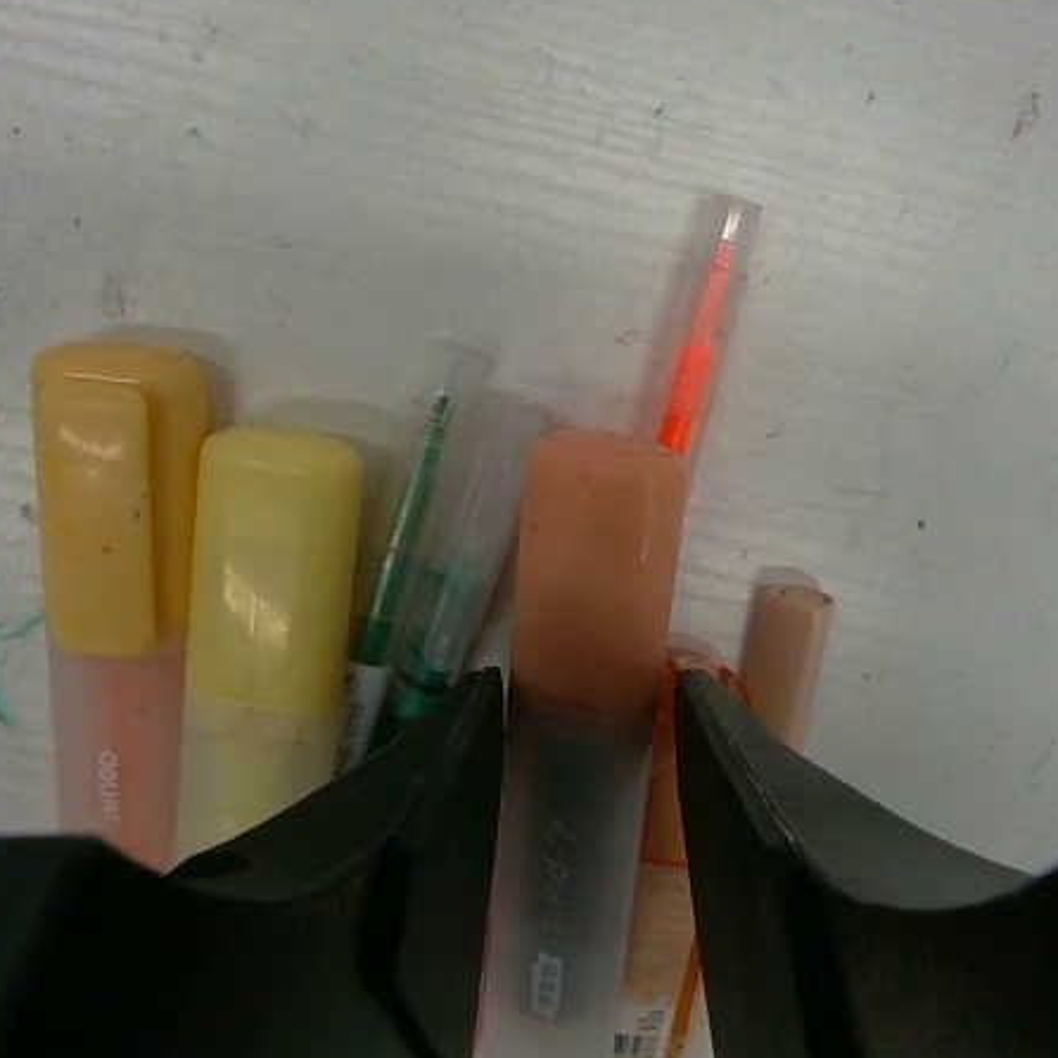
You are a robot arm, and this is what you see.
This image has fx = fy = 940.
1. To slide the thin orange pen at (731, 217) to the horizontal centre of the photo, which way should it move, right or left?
left
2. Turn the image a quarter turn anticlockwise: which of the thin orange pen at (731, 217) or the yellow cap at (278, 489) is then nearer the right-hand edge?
the yellow cap
